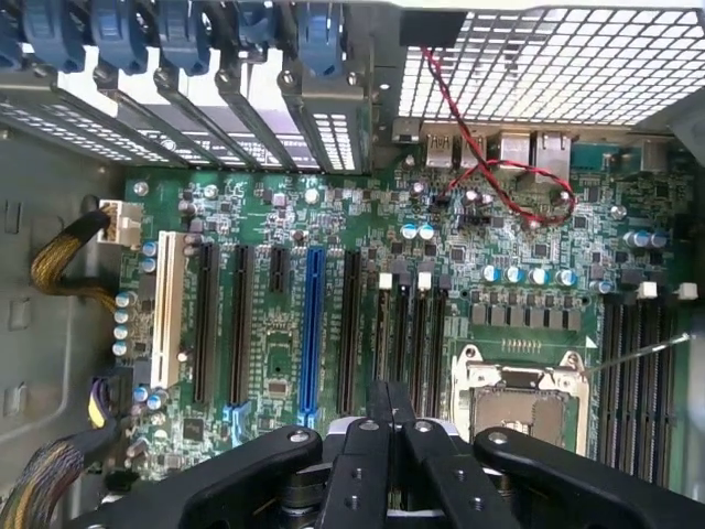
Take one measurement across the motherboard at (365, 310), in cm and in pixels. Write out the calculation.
Real span ≈ 31.1 cm
Edge pixels: (121, 307), (678, 315)
Span in the image = √((678 − 121)² + (315 − 307)²) = 557 px
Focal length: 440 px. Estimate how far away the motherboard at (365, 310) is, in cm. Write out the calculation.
Distance = focal length × real span / span in the image = 440 × 31.1 / 557 = 24.6 cm
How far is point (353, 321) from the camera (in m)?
0.239
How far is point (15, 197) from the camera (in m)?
0.186
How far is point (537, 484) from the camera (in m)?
0.093
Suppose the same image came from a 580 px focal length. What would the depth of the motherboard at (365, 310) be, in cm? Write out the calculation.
Distance = focal length × real span / span in the image = 580 × 31.1 / 557 = 32.4 cm
